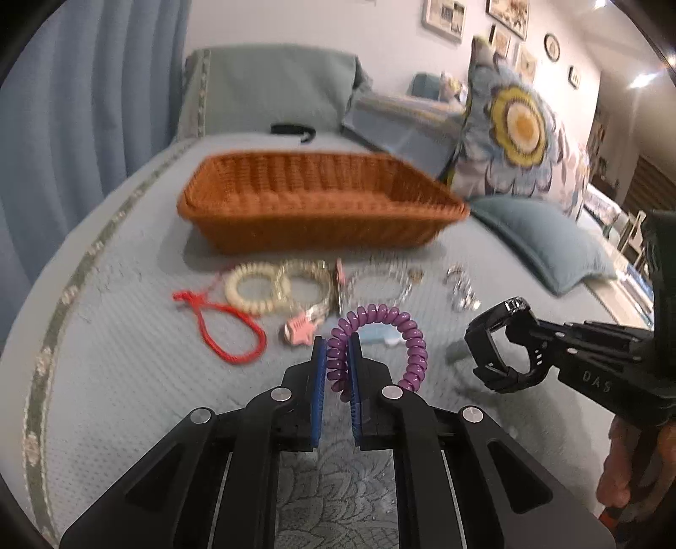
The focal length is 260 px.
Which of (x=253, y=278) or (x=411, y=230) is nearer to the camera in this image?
(x=253, y=278)

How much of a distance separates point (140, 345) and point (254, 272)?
11.6 centimetres

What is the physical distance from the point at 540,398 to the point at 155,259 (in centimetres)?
38.2

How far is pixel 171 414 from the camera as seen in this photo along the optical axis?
0.117 m

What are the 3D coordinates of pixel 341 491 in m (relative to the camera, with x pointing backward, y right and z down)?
(-0.104, 0.002, 0.113)

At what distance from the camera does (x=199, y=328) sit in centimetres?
16.8

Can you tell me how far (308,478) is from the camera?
0.108 metres

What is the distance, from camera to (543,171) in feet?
1.342

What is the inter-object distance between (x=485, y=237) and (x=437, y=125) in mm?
356

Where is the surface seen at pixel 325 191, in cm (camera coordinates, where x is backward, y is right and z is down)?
(-35.7, -1.6, -12.6)

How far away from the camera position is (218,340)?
164 millimetres

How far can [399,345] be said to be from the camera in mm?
183

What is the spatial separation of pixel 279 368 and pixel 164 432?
0.286 feet

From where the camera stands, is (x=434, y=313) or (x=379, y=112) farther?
(x=379, y=112)

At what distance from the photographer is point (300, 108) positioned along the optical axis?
0.953m

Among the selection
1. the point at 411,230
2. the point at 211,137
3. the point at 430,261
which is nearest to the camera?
the point at 411,230

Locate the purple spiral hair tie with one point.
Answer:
(376, 342)

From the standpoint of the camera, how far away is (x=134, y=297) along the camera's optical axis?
17.7 centimetres
